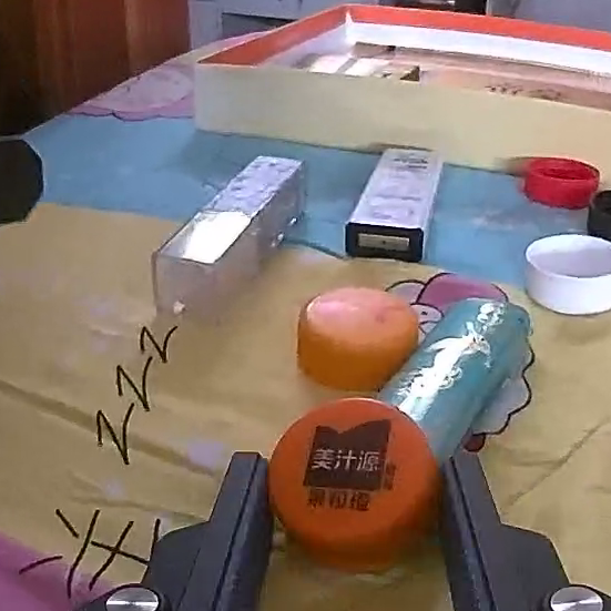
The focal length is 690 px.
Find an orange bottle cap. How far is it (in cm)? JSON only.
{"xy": [352, 475], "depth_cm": 11.2}
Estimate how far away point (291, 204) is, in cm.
22.7
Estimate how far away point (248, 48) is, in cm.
35.6
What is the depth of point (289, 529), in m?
0.109
